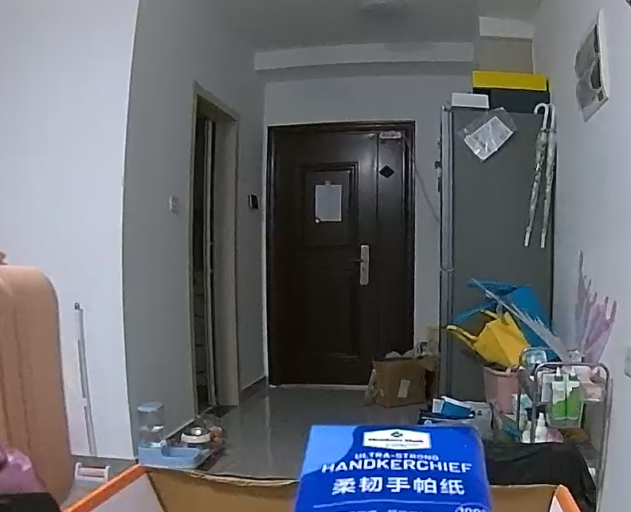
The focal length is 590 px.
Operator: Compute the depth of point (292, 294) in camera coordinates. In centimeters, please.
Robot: 475.9
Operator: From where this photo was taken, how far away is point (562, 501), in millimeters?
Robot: 344
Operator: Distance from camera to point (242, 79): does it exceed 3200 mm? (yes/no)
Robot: Yes
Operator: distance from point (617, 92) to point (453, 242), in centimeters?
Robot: 126.6
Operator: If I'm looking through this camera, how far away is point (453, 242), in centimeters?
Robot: 281.4
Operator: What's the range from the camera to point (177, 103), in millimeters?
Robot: 3230
